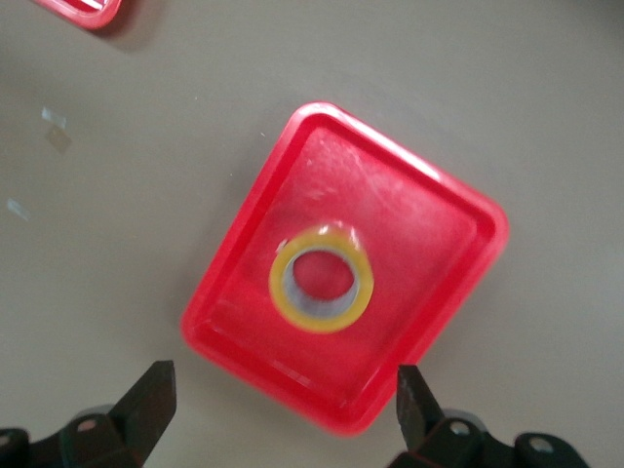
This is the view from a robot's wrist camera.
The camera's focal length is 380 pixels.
Q: Quick one: depth of the tray located at (419, 224)? A rough figure will do. Reply in plain English.
A: Measured from the camera, the tray located at (419, 224) is 43 centimeters away.
Q: What is the depth value of the tape located at (322, 316)? A rough figure will do. Reply in plain English.
A: The camera sees the tape located at (322, 316) at a depth of 42 centimeters.
Q: How much further from the lens than pixel (555, 443) is pixel (488, 327)? A rough figure will do. Reply in plain English.
A: Along the depth axis, pixel (488, 327) lies beyond pixel (555, 443) by 35 centimeters.
Q: What distance separates pixel (597, 131) from the camera? A rough figure will do. Reply in plain English.
A: Relative to the camera, pixel (597, 131) sits at a depth of 39 centimeters.
Q: Can you tell how far pixel (550, 399) is from the camera? A rough figure will do. Reply in plain English.
A: The camera sees pixel (550, 399) at a depth of 46 centimeters.
Q: What depth does the camera see pixel (565, 170) at? A rough figure will do. Reply in plain English.
A: Pixel (565, 170) has a depth from the camera of 40 centimeters.
